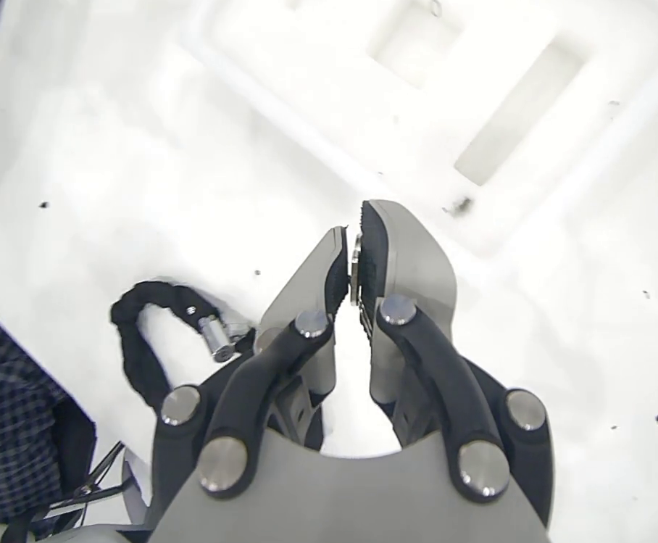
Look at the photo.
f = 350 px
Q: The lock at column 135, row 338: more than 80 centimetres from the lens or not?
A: No
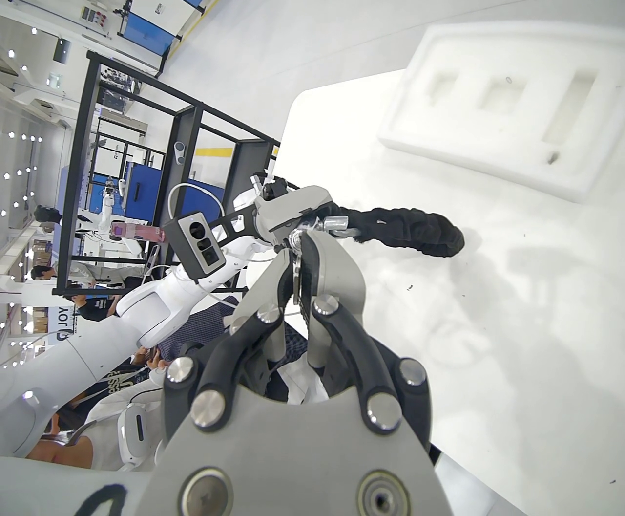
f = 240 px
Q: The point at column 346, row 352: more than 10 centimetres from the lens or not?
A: No
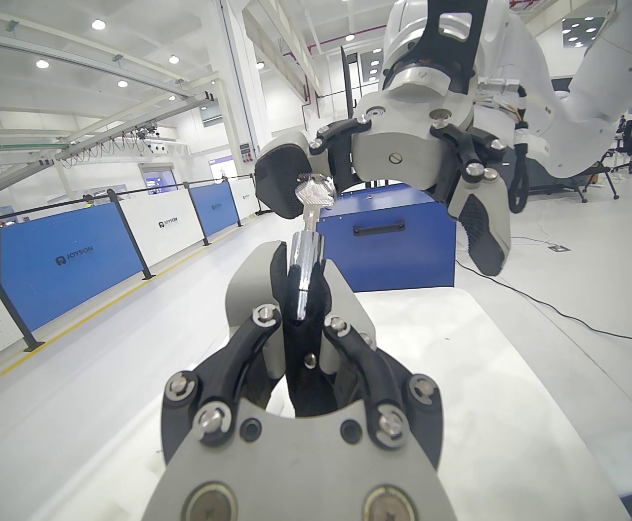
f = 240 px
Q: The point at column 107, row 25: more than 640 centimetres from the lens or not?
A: No
